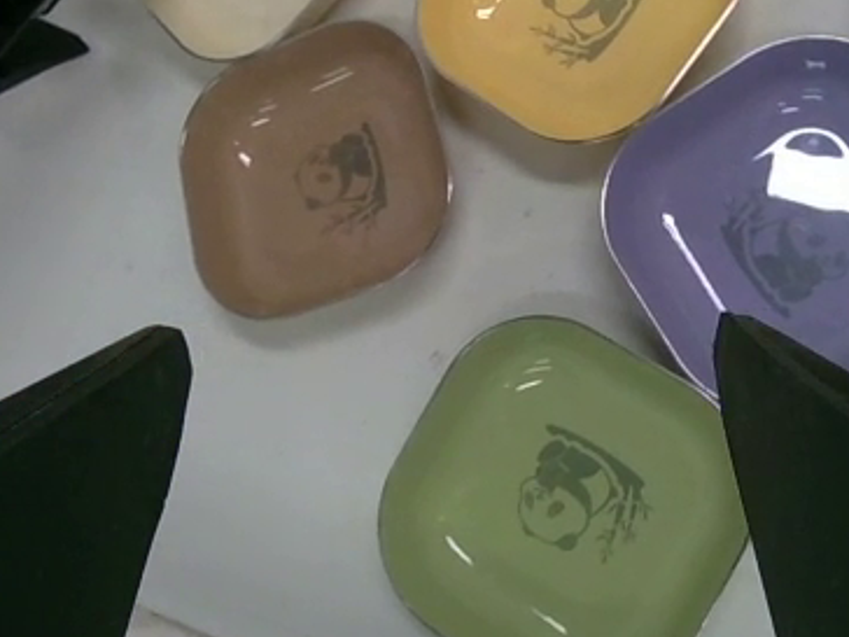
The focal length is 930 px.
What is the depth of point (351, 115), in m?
0.493
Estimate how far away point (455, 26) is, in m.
0.464
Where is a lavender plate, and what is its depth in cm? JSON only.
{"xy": [808, 197], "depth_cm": 40.3}
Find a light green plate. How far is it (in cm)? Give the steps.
Location: (563, 530)
Edge pixels: (414, 433), (712, 603)
Size in pixels = √((712 - 414)² + (603 - 433)²) = 343 px
Actual size ≈ 14.2 cm
Distance = focal length · actual size / size in pixels = 930 · 14.2 / 343 = 38.5 cm
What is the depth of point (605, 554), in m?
0.393
